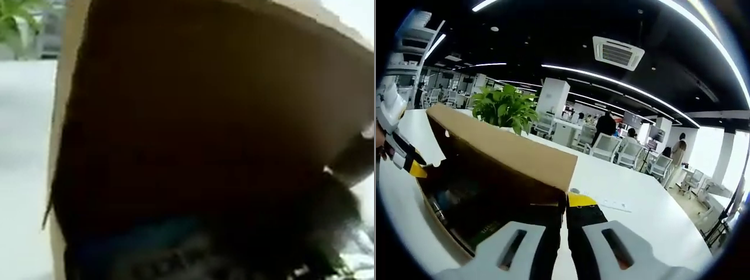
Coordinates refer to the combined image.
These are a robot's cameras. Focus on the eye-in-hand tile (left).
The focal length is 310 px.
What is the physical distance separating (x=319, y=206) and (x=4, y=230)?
0.312 metres

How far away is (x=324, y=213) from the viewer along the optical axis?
0.905ft

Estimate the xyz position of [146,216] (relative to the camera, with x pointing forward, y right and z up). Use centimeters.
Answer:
(22.2, -3.0, -5.7)

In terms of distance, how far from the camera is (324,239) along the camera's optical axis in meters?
0.243

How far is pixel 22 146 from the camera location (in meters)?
0.389

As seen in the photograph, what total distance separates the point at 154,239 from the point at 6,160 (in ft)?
0.807

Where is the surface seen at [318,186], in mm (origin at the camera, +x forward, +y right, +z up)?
(309, 146, -42)

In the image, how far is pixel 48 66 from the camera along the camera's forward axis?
82.8cm

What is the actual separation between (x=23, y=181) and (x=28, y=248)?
112mm

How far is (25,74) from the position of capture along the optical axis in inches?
28.53

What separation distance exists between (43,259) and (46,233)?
0.033 meters

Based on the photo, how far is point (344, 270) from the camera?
0.703ft

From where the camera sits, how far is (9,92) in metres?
0.579

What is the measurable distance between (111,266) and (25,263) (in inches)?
3.36

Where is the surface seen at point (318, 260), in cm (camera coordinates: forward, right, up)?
(22.0, 11.3, -8.9)

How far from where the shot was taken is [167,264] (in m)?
0.207

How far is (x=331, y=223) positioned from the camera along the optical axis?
266 millimetres
